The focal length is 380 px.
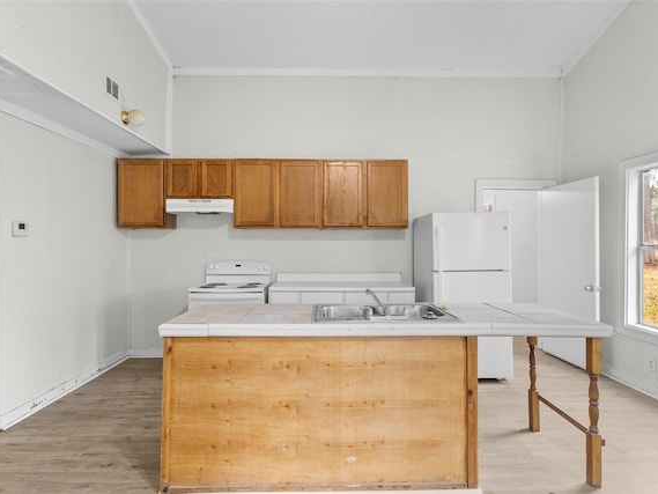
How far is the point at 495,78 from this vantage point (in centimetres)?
431

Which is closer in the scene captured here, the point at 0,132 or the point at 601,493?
the point at 601,493

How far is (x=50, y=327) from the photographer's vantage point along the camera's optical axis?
304 centimetres

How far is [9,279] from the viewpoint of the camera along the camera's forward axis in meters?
2.66

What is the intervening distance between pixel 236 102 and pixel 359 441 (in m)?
3.74

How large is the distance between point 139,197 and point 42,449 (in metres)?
2.38

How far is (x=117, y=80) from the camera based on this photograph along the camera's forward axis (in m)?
3.12

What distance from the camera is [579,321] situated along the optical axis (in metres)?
1.98

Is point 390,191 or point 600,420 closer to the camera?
point 600,420

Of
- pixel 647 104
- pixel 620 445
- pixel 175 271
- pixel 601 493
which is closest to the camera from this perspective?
pixel 601 493

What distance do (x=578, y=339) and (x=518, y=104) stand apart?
104 inches

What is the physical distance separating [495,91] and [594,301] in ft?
8.16

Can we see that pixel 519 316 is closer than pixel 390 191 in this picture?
Yes

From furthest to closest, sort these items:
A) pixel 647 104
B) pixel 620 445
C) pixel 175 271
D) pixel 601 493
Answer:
pixel 175 271 → pixel 647 104 → pixel 620 445 → pixel 601 493

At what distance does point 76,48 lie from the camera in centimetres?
260

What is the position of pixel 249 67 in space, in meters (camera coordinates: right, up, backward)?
(-0.89, 2.01, -4.22)

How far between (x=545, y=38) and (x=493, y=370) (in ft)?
11.0

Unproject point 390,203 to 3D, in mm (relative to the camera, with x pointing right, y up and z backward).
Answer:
(641, 460, -3944)

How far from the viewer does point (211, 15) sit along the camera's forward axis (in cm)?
349

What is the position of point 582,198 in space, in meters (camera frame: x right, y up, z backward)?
(2.48, 0.48, -3.69)

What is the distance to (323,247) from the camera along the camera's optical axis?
14.1ft

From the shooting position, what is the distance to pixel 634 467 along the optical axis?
214 cm

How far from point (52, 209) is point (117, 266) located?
1070 millimetres
